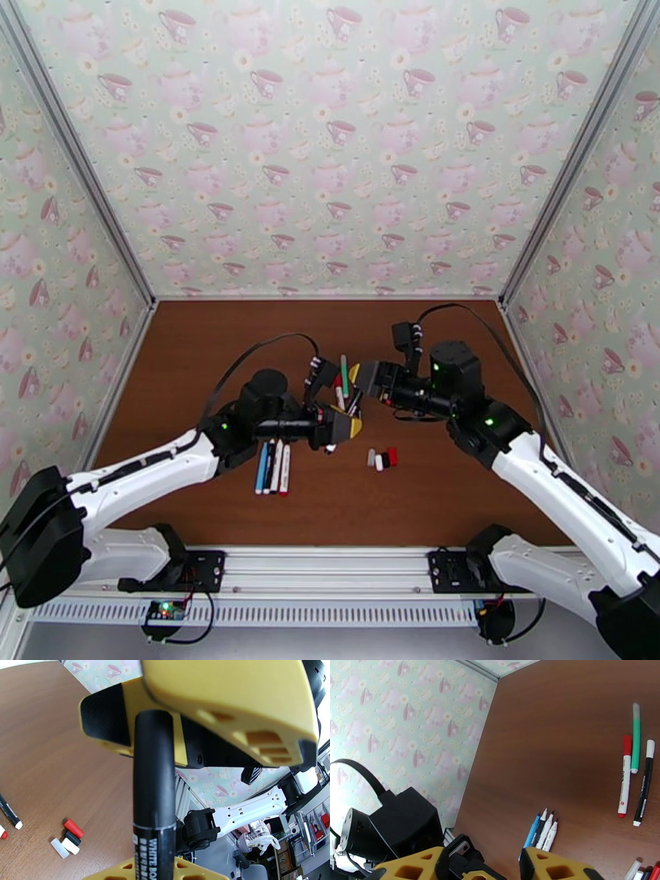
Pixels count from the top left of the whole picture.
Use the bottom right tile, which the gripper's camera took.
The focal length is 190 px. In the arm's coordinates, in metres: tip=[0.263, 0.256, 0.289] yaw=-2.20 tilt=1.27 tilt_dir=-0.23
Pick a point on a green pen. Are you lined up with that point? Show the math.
Green pen: pixel (636, 738)
Spot straight below the gripper: (619, 843)
Offset right in the picture ~ 0.092 m
Offset up in the picture ~ 0.156 m
Picture right, in the arm's axes = (cos(yaw), sin(yaw)) = (cos(-2.20), sin(-2.20)) = (-0.589, -0.808)
Picture up, in the arm's axes = (-sin(yaw), cos(yaw)) = (0.808, -0.589)
Move = offset right * picture right + offset up * picture up = 0.092 * (-0.589, -0.808) + 0.156 * (0.808, -0.589) = (0.072, -0.166) m
New position = tip + move = (0.263, 0.256) + (0.072, -0.166) = (0.335, 0.090) m
Distance to move = sqrt(0.072**2 + (-0.166)**2) = 0.181 m
Lined up (within 0.02 m)? 0.181 >= 0.02, so no
